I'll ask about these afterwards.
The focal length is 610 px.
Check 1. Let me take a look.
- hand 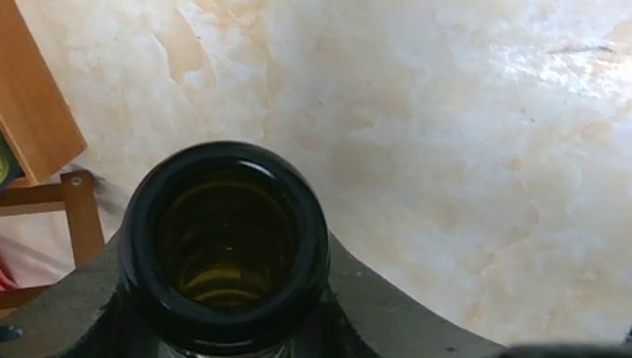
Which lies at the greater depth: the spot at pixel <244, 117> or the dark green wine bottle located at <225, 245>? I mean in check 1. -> The spot at pixel <244, 117>.
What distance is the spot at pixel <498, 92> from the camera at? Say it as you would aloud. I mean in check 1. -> Twenty-seven centimetres.
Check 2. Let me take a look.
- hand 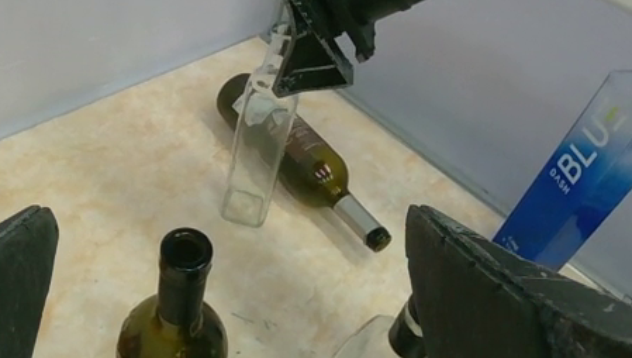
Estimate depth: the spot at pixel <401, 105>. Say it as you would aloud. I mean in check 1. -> Twenty-nine centimetres.
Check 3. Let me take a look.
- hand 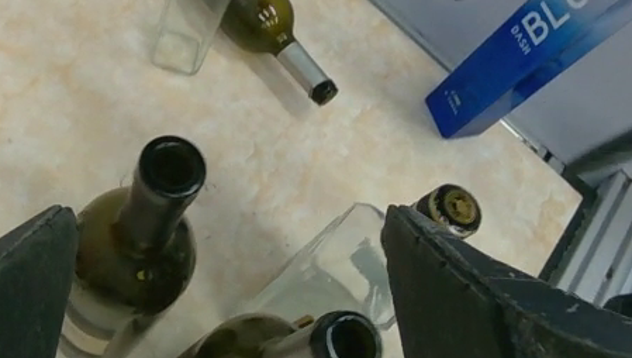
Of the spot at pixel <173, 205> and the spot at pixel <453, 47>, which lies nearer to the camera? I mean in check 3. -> The spot at pixel <173, 205>.
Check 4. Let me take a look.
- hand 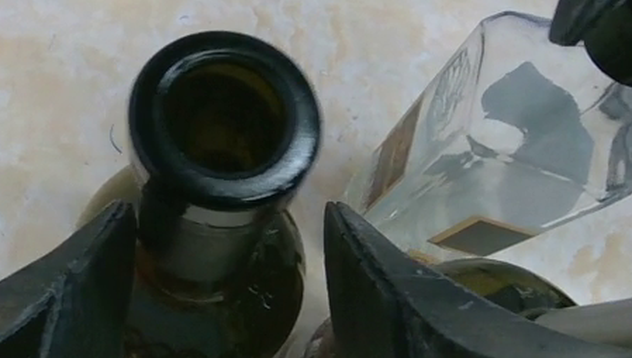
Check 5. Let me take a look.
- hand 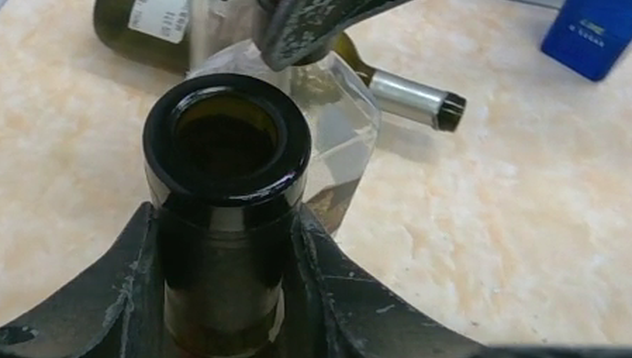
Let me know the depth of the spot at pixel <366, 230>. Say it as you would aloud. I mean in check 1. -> Thirty-four centimetres.
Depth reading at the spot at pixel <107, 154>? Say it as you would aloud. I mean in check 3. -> Fifty-five centimetres.
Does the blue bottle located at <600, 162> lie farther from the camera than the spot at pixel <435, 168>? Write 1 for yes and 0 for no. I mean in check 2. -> 0
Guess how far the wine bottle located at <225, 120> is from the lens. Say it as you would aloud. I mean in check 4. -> Ten centimetres.
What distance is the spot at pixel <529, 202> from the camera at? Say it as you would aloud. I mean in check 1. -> Twenty-nine centimetres.
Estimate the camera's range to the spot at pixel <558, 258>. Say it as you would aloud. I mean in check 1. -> Thirty centimetres.
